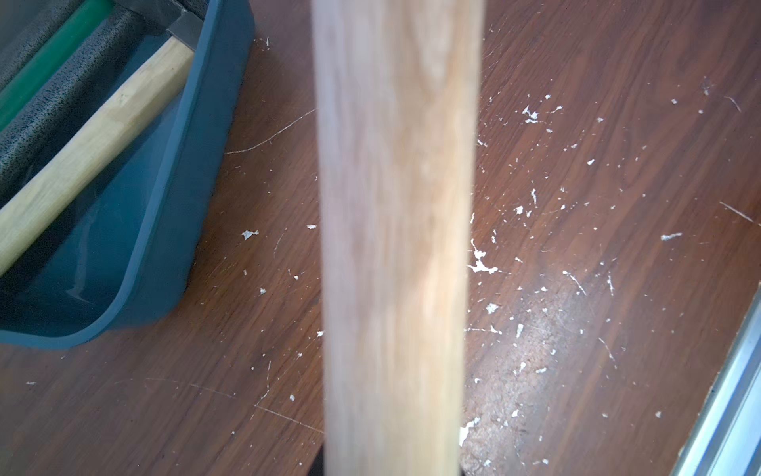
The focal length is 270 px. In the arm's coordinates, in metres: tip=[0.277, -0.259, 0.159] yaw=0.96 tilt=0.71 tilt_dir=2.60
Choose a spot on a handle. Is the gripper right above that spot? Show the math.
Handle: at (133, 106)
Spot straight below the gripper: (390, 363)
Offset right in the image ≈ -0.214 m
Offset up in the image ≈ 0.198 m
Image right, in the arm's axes = (cos(yaw), sin(yaw)) = (cos(0.96), sin(0.96)) = (0.574, 0.819)
Image up, in the arm's axes = (-sin(yaw), cos(yaw)) = (-0.819, 0.574)
Move = offset right × image right + offset up × image up = -0.214 × (0.574, 0.819) + 0.198 × (-0.819, 0.574) = (-0.285, -0.062) m
New position = tip + move = (0.277, -0.259) + (-0.285, -0.062) = (-0.008, -0.321) m
Length of the move = √((-0.285)² + (-0.062)²) = 0.292 m
Lined up (within 0.02 m)? 0.292 ≥ 0.02, so no
